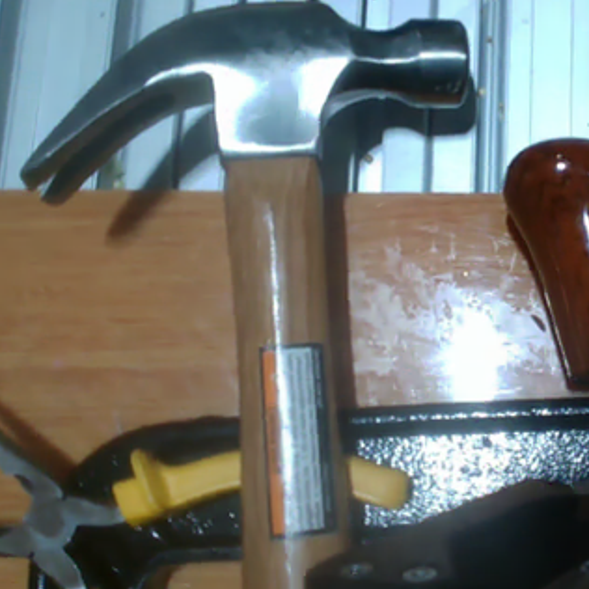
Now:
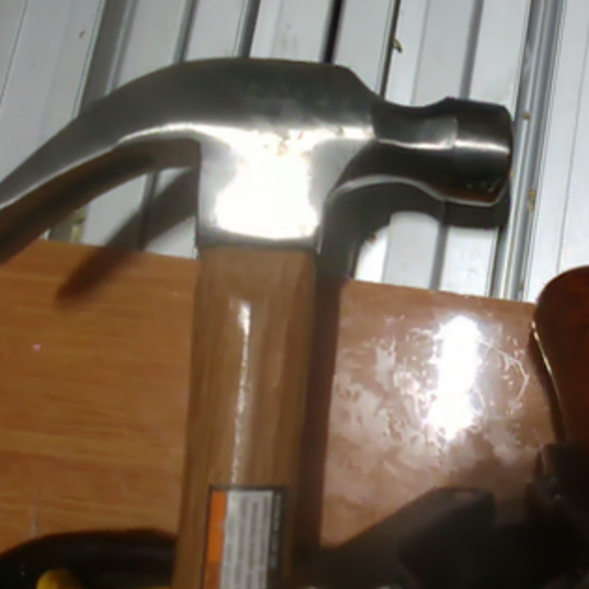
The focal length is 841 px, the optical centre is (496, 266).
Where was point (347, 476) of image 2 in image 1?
[373, 353]
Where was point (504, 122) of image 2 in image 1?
[460, 32]
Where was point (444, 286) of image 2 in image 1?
[435, 188]
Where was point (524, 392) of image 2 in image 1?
[513, 267]
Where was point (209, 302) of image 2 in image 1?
[237, 204]
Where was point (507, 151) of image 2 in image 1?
[465, 57]
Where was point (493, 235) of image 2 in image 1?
[471, 141]
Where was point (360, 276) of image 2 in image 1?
[362, 190]
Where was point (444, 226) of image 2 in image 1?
[429, 139]
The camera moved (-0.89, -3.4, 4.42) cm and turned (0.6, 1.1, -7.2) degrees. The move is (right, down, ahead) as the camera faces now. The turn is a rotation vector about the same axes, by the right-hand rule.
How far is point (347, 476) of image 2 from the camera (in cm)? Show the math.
Same point in image 1: (373, 353)
Lens distortion: small
Without the rotation = (373, 353) rotated by (-0.6, -1.1, 7.2) degrees = (346, 345)
Disparity in y = 345 - 476 = -131 px
Pixels from centre = 345 - 266 = 79 px
Depth = (focal length · move down - pixels from centre · move ahead) / disparity = (841 · (-3.4) - 79 · 4.42) / (-131) = (-2859.4 - 349.18) / (-131) = -3208.58 / (-131) = 24.5 cm
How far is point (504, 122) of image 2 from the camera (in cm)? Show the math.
Same point in image 1: (460, 32)
Lens distortion: small
Without the rotation = (460, 32) rotated by (-0.6, -1.1, 7.2) degrees = (473, 38)
Disparity in y = 38 - 122 = -84 px
Pixels from centre = 38 - 266 = -228 px
Depth = (focal length · move down - pixels from centre · move ahead) / disparity = (841 · (-3.4) - (-228) · 4.42) / (-84) = (-2859.4 - (-1007.76)) / (-84) = -1851.64 / (-84) = 22.0 cm
